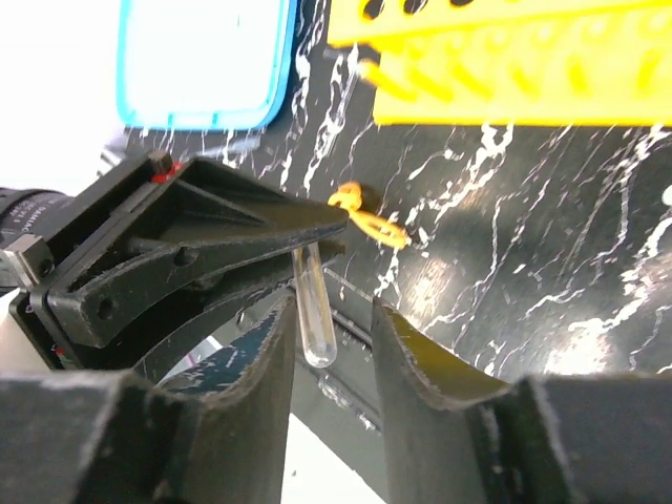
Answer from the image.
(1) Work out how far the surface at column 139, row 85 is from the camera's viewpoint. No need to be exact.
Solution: The surface at column 139, row 85 sits about 59 centimetres away.
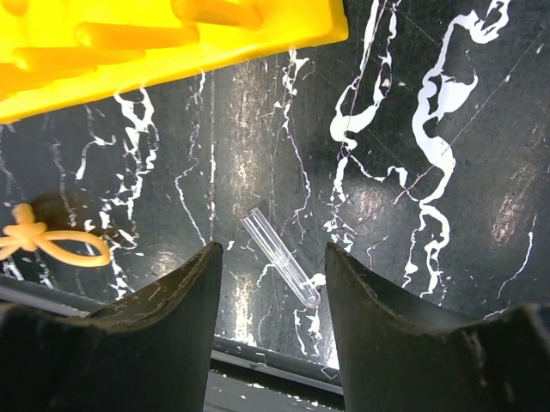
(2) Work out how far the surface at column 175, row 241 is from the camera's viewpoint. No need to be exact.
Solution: The surface at column 175, row 241 sits about 24 centimetres away.
